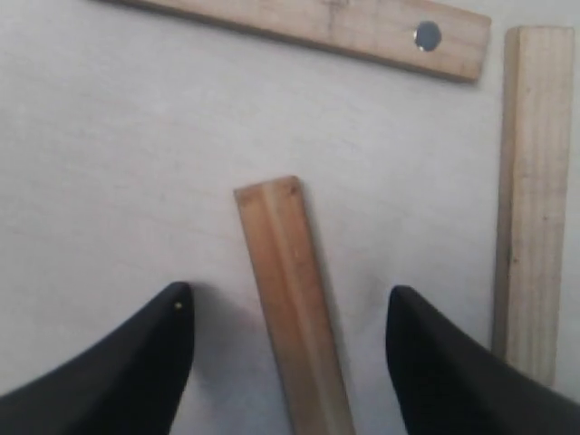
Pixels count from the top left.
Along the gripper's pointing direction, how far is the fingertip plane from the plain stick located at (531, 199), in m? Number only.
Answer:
0.028
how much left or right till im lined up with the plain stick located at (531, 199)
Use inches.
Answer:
right: 2.9
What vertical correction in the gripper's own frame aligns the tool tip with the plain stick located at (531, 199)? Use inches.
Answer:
up: 0.9
